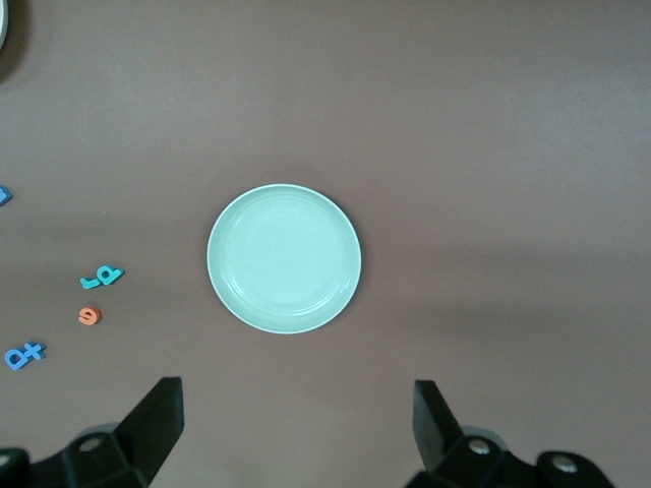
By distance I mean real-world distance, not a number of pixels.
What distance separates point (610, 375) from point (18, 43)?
892 mm

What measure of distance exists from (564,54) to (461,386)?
0.446m

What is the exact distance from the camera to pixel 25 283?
1.824 feet

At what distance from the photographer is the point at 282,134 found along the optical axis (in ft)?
1.623

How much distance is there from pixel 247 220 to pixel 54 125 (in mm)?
280

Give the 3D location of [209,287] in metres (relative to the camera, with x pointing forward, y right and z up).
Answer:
(0.543, -0.164, -0.057)

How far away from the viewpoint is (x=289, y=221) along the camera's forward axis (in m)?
0.511

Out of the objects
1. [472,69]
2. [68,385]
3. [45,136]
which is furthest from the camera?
[68,385]

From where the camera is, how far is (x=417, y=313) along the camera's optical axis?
535mm

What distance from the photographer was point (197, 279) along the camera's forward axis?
1.777 feet

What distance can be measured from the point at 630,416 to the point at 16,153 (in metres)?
0.915

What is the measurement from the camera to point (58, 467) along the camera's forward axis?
0.329ft

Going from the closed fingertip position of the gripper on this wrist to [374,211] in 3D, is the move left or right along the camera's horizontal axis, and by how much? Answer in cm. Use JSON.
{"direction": "right", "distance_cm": 7.1}

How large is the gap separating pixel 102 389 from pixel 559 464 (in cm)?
65.3

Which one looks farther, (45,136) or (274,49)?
(45,136)

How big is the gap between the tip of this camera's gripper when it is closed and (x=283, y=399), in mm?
446

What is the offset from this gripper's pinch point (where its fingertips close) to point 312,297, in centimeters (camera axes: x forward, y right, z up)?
(36.8, -1.0, -1.0)

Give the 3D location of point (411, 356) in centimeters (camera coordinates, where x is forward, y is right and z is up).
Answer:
(54.9, 11.6, -15.5)

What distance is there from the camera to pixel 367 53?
18.52 inches

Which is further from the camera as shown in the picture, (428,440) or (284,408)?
(284,408)

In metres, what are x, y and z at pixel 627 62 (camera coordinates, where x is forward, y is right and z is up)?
(0.459, 0.352, 0.216)

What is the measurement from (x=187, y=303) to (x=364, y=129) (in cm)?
33.6

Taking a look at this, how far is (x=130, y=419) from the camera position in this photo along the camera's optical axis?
118mm

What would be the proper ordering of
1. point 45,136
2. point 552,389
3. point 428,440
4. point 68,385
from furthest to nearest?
1. point 68,385
2. point 552,389
3. point 45,136
4. point 428,440

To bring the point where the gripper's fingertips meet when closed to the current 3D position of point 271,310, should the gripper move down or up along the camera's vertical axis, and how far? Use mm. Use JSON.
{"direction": "down", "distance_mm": 29}

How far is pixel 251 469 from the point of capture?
1.979ft

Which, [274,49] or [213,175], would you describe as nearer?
[274,49]
